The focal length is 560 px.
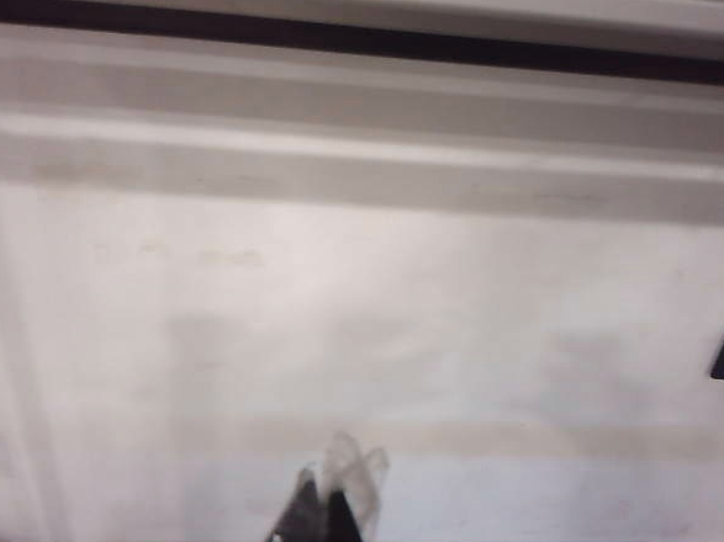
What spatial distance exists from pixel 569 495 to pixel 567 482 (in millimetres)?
18

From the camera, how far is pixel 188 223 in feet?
1.155

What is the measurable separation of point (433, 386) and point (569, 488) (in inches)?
6.81

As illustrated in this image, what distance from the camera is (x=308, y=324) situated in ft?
1.277

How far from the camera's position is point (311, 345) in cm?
39.8

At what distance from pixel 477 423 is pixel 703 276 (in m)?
0.194

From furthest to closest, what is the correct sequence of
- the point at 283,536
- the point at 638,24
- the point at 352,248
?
the point at 352,248
the point at 638,24
the point at 283,536

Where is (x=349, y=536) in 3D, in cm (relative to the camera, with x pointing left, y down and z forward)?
(0.2, 3.8, 8.1)

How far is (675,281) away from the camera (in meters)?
0.384

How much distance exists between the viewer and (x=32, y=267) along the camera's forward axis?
36.1 cm

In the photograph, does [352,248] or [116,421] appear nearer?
[352,248]

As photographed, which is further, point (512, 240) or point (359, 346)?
point (359, 346)

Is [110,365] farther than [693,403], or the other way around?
[693,403]

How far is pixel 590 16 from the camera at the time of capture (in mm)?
299

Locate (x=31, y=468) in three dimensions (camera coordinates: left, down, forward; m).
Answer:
(0.259, 0.156, 0.445)

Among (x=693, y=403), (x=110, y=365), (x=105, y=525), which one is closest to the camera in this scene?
(x=110, y=365)

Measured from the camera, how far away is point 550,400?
0.432 metres

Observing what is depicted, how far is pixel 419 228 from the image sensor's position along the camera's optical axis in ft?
1.168

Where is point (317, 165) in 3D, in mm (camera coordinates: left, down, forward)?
(27, -63, 337)

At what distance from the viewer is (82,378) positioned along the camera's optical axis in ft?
1.328

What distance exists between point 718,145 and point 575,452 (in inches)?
10.25

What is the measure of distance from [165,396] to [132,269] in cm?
10.6

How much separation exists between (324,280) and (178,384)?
13.8cm
